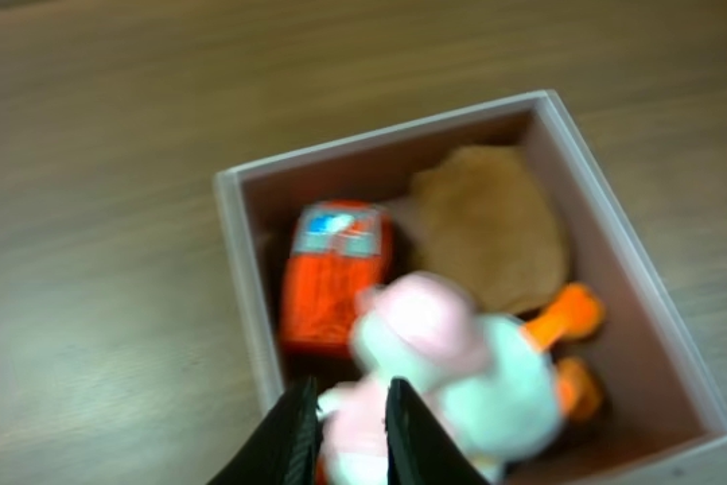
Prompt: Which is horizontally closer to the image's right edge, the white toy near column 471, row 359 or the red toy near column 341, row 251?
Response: the white toy

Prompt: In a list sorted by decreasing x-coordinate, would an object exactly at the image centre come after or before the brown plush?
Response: after

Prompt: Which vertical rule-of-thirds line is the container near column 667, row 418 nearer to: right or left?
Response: right

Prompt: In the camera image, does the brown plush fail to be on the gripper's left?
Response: yes

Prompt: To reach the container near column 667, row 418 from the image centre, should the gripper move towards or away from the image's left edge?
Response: away from

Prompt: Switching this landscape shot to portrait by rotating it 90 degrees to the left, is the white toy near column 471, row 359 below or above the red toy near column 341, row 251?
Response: above

